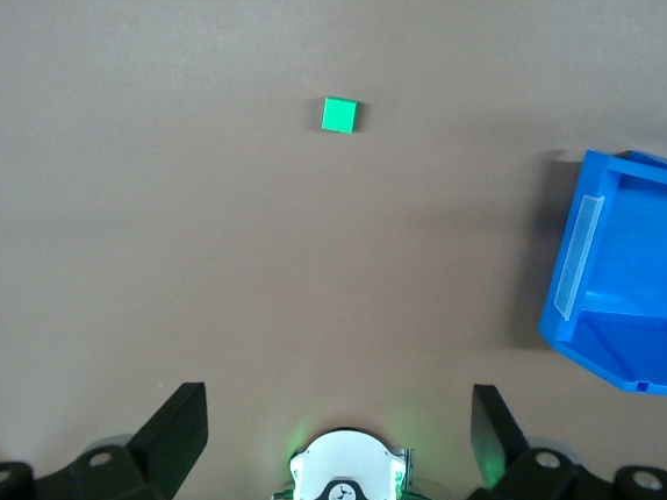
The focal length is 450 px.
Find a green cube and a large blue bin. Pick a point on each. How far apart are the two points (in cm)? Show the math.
Green cube: at (337, 114), depth ≈ 50.7 cm
Large blue bin: at (645, 359), depth ≈ 53.8 cm
Offset across the image ≈ 46.6 cm
Depth offset = 53.8 - 50.7 = 3.1 cm
Straight-line distance = sqrt(offset across the image^2 + depth offset^2) = sqrt(46.6^2 + 3.1^2) = 46.7 cm
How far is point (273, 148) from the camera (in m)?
0.556
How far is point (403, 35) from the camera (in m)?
0.503
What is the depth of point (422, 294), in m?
0.623
